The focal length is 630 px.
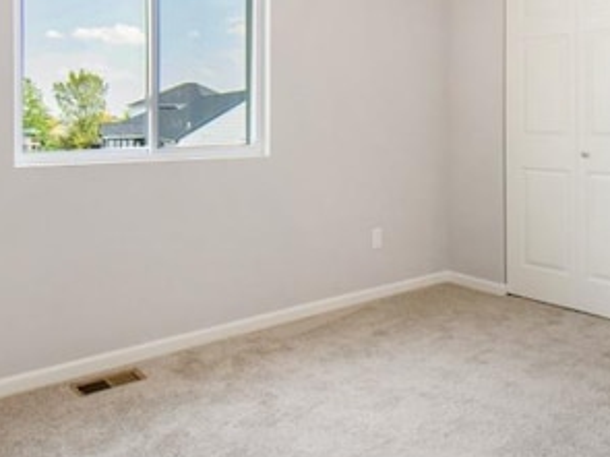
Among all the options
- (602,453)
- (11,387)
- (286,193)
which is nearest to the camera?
(602,453)

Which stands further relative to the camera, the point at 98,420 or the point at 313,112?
the point at 313,112

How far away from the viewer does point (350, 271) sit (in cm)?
383

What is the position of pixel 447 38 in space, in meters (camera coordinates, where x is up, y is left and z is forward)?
(1.31, -0.98, 4.17)

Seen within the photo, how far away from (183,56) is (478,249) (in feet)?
7.63

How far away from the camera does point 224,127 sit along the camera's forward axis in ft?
10.8

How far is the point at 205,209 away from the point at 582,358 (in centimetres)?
190

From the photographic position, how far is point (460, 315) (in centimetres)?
367

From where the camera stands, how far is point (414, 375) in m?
2.83

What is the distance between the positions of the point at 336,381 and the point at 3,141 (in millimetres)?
1688

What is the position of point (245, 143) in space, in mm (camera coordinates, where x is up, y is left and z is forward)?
(467, 325, 3349)

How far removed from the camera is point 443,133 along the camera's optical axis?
426 cm

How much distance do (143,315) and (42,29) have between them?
53.7 inches

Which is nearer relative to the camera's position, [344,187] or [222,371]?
[222,371]

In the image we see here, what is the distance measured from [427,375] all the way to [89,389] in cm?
142

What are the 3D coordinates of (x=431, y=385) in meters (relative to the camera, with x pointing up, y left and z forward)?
(-0.63, -0.52, 2.72)

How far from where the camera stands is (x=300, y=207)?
3526 mm

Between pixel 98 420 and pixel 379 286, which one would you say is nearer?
pixel 98 420

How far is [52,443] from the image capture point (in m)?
2.25

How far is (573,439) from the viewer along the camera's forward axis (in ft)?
7.45

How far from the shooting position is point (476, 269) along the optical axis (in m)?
4.24

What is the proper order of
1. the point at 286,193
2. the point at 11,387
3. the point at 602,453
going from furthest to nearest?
the point at 286,193
the point at 11,387
the point at 602,453

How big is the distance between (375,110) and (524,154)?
3.18 feet
